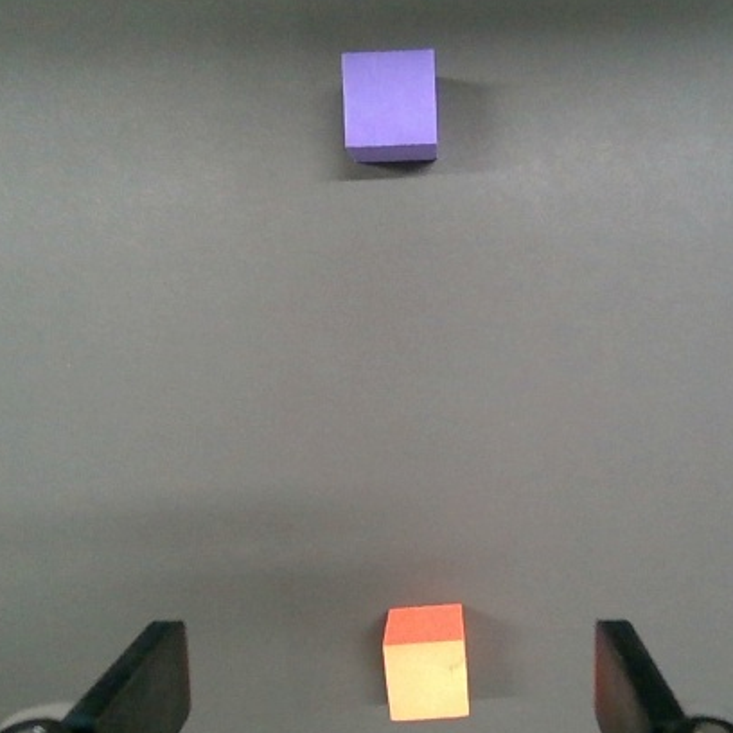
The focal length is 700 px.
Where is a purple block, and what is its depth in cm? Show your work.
Position in the image: (388, 87)
Edge pixels: (343, 108), (435, 104)
Span in pixels = sqrt((435 - 343)^2 + (108 - 104)^2) = 92 px
Physical span: about 6.1 cm
Distance from the camera = focal length * physical span / span in pixels = 700 * 6.1 / 92 = 46.4 cm
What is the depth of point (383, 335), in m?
0.543
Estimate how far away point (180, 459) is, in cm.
56.3
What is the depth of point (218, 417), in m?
0.556
